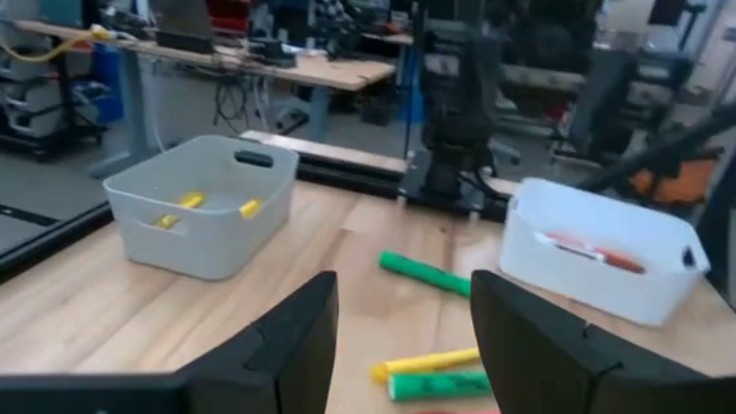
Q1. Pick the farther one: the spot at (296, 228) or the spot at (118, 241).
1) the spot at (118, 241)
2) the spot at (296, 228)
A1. 2) the spot at (296, 228)

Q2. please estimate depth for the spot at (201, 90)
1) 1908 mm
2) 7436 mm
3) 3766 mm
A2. 3) 3766 mm

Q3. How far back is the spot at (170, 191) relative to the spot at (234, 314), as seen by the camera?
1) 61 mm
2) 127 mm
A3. 2) 127 mm

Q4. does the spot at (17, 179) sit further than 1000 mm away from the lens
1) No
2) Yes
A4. 2) Yes

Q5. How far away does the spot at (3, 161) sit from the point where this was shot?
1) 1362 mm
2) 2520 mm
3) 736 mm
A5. 2) 2520 mm

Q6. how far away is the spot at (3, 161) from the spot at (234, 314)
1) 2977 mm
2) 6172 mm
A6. 1) 2977 mm

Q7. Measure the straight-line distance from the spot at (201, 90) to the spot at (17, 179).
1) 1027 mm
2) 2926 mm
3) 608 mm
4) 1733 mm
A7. 4) 1733 mm

